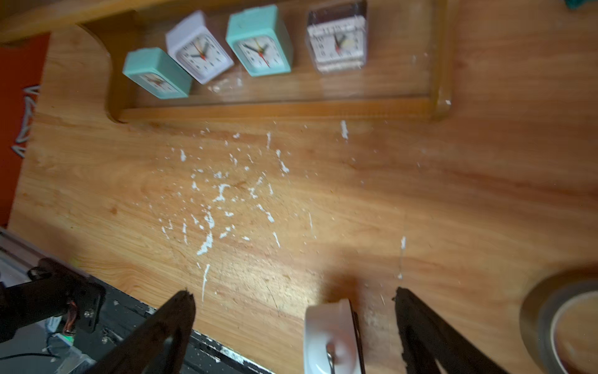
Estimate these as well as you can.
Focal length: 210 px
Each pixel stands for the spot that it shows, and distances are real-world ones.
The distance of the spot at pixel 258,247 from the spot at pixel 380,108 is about 0.221 meters.
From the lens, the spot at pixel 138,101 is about 0.385 meters away.
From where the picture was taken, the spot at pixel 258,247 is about 0.285 meters away.
